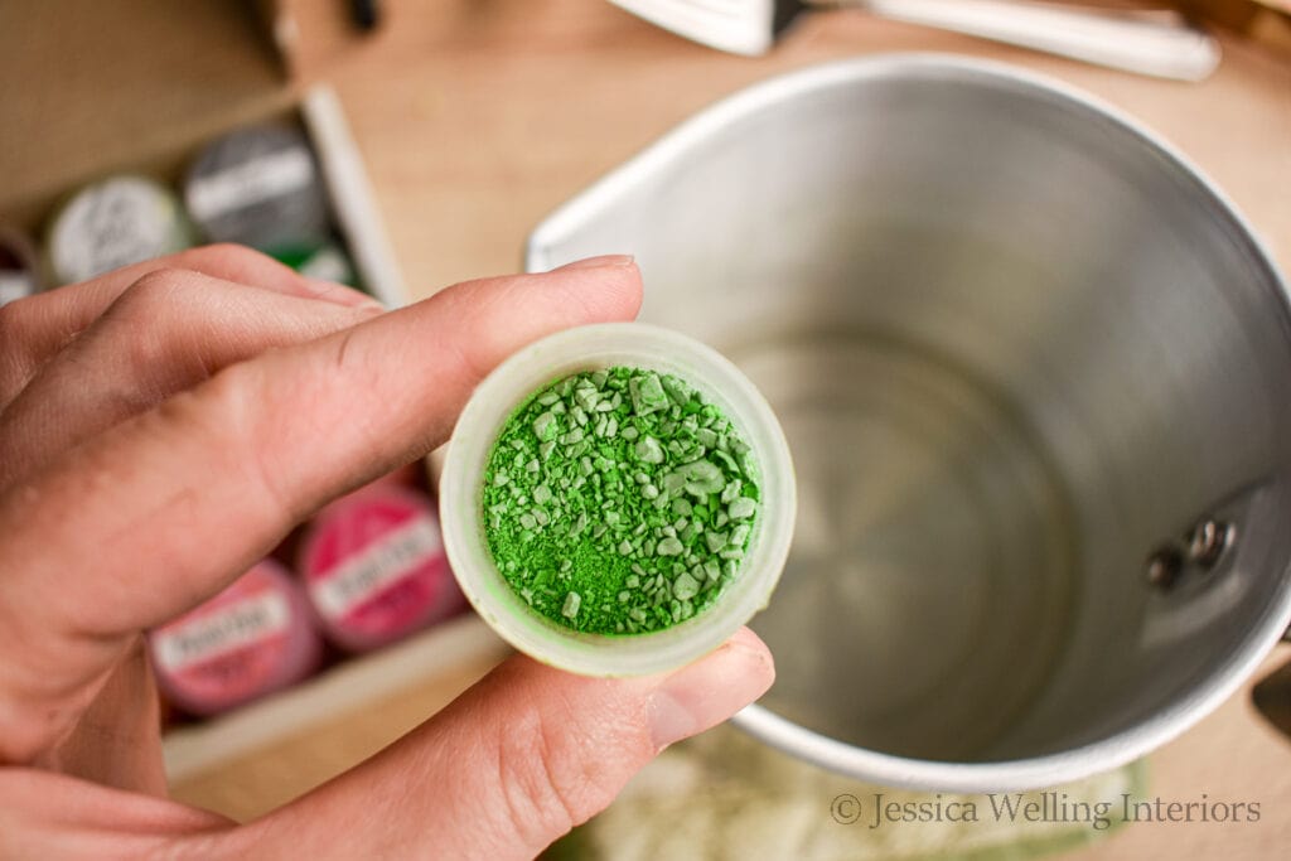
[INFO] depth reading for pixel (971, 411): 275 millimeters.
[INFO] the container label at (221, 632) camera depth: 279 millimeters.
[INFO] nearest to cam (pixel (883, 125)|pixel (393, 709)): Pixel (883, 125).
[INFO] d(the pink dye container at (237, 643), the container label at (221, 632)): 5 millimeters.
